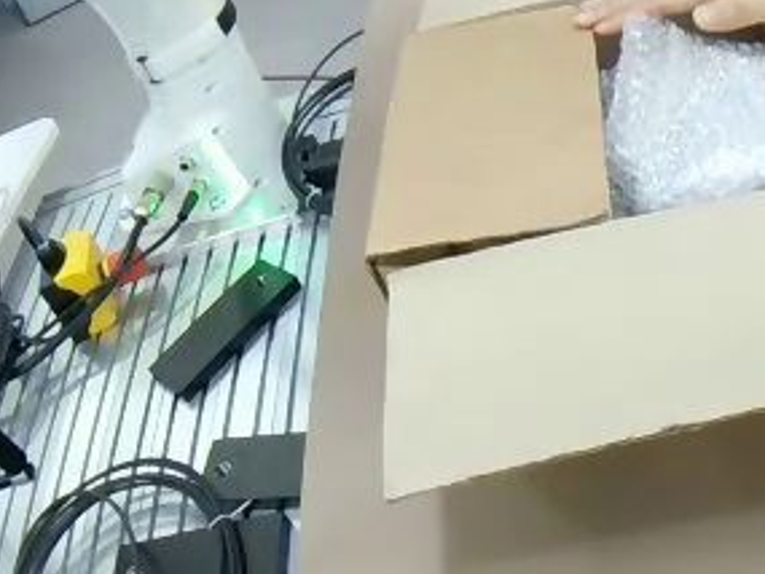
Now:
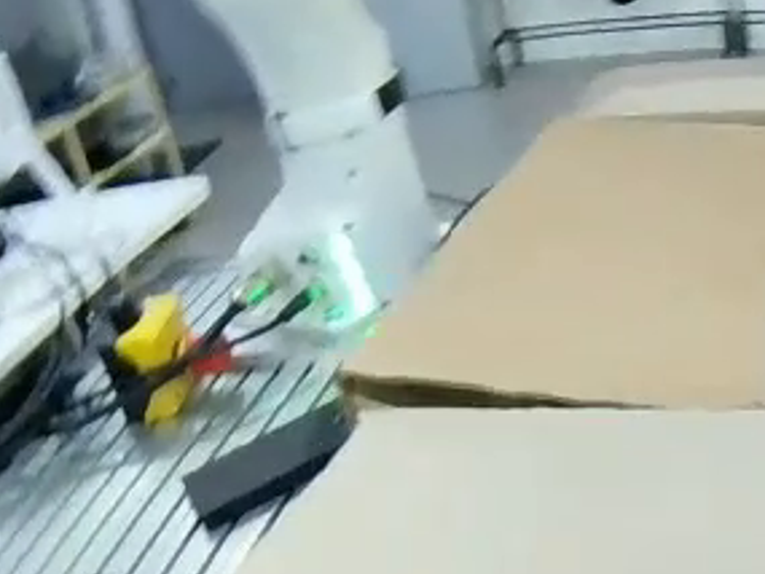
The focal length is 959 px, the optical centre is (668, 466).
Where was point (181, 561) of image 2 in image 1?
[175, 430]
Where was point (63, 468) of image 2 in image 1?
[35, 399]
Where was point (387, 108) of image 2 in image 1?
[226, 28]
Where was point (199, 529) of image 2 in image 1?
[179, 403]
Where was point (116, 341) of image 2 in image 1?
[53, 281]
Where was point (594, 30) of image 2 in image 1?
out of view
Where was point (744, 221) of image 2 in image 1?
[563, 98]
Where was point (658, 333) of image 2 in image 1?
[538, 188]
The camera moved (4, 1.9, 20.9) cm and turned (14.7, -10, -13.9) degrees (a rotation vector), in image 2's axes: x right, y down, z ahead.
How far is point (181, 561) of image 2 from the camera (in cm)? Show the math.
Match in image 1: (175, 430)
Lens distortion: too large to triangulate
Depth by eye ≈ 59.0 cm
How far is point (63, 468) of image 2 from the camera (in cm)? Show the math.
Match in image 1: (35, 399)
Lens distortion: too large to triangulate
Depth by eye ≈ 69.1 cm
